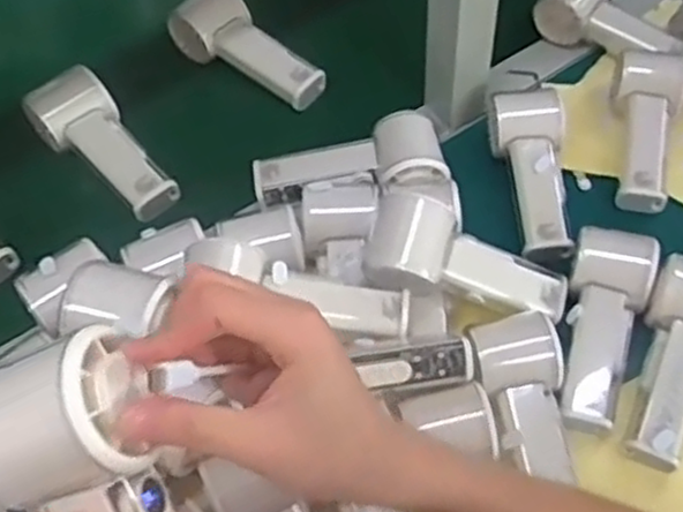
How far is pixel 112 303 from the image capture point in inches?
21.13

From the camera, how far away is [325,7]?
984 mm

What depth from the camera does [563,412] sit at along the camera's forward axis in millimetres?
543

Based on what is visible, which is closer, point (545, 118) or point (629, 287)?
point (629, 287)

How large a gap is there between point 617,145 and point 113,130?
16.86 inches

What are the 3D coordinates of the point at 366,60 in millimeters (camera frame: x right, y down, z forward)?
(27, -214, 887)

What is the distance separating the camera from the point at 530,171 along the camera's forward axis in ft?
2.119

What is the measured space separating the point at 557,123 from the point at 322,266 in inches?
9.03

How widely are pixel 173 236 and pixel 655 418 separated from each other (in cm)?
35.8

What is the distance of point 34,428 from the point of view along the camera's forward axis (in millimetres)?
320

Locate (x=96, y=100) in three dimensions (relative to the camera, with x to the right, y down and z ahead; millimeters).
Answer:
(-204, -131, 705)

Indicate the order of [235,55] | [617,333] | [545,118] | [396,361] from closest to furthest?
[396,361]
[617,333]
[545,118]
[235,55]

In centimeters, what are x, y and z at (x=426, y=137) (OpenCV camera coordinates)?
(7.0, -9.7, 66.3)

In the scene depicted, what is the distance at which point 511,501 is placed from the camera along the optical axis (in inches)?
14.91

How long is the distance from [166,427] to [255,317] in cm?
5.1

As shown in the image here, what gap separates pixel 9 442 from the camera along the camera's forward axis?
0.318m

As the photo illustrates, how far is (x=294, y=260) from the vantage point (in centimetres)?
60.0

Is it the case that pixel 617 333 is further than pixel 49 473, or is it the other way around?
pixel 617 333

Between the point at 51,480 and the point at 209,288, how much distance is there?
9.1 centimetres

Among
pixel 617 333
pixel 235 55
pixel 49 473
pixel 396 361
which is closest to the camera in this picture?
pixel 49 473

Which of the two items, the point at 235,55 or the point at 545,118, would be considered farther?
the point at 235,55

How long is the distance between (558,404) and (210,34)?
45.5 cm

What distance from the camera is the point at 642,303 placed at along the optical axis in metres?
0.578
